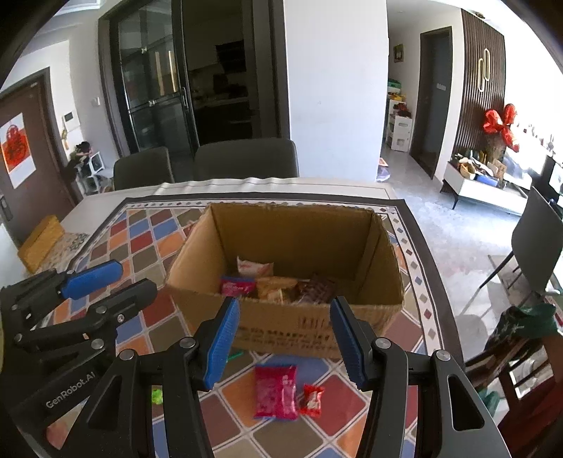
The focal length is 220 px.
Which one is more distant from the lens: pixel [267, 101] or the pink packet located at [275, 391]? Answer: It's pixel [267, 101].
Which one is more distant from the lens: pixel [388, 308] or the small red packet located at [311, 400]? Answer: It's the small red packet located at [311, 400].
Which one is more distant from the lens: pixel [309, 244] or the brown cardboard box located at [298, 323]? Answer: It's pixel [309, 244].
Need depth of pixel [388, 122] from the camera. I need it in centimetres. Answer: Its depth is about 294.6cm.
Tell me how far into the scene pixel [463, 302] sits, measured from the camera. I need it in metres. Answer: 1.059m from the camera.
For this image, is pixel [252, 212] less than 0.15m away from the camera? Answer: nope
